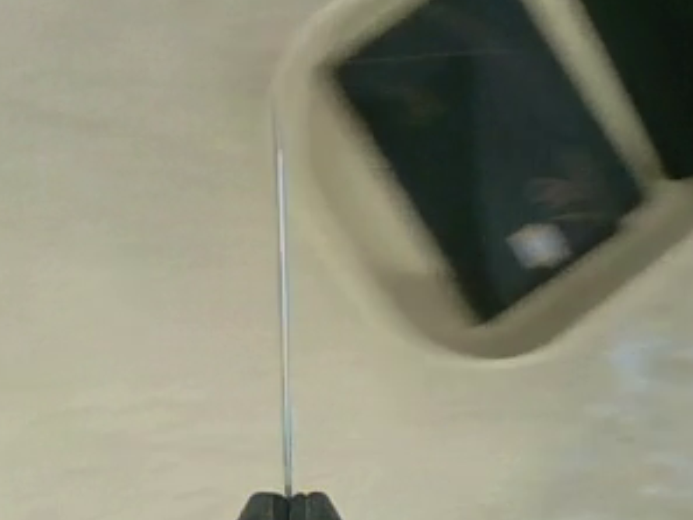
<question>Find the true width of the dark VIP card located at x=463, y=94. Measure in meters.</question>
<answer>Around 0.057 meters, I'd say.</answer>
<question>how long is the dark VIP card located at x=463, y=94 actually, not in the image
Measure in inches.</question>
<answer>Best guess, 3.3 inches.</answer>
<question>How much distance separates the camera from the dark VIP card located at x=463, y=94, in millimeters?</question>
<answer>285 millimeters, roughly.</answer>
